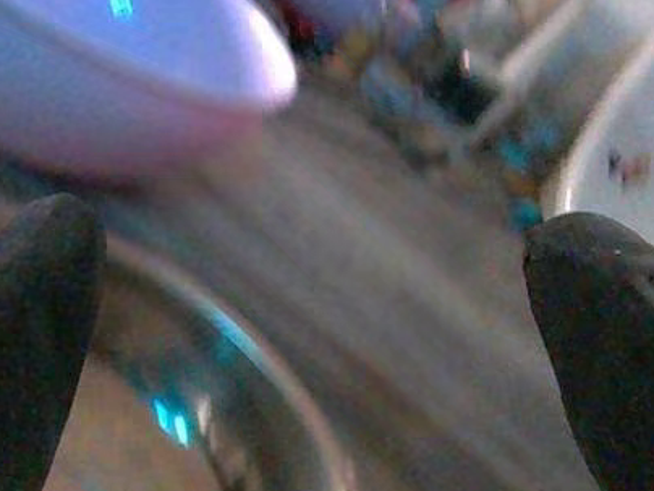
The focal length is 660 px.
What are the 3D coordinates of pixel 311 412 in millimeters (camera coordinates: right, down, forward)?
(-4, 42, 169)

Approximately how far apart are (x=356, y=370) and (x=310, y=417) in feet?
0.24

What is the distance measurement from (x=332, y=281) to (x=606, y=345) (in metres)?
0.19

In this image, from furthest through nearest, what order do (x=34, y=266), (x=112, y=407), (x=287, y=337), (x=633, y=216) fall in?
(x=633, y=216) > (x=287, y=337) > (x=112, y=407) > (x=34, y=266)

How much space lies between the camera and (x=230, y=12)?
0.27 m

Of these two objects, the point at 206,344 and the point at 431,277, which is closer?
the point at 206,344

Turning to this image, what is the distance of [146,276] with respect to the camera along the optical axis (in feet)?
0.56

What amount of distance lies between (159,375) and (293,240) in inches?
4.54

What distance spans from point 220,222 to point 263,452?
10.7 centimetres

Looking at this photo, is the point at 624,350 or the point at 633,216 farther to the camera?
the point at 633,216

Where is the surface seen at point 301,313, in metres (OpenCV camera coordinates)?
(-0.010, 0.024, 0.239)

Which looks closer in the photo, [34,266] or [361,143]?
[34,266]

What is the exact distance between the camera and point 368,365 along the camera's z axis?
0.24 m

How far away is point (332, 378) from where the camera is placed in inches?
8.88

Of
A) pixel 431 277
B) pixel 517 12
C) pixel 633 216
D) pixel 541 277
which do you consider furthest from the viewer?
pixel 517 12

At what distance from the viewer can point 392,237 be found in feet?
1.09

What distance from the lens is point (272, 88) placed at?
9.52 inches

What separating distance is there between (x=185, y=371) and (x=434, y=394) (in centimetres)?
12.2

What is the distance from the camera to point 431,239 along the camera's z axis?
1.190ft

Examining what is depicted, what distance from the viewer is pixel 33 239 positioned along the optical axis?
0.252ft

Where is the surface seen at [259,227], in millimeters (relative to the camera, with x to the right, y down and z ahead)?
(-27, -7, 262)

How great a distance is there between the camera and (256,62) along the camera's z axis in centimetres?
26.1

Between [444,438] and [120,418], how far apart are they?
13.0 centimetres
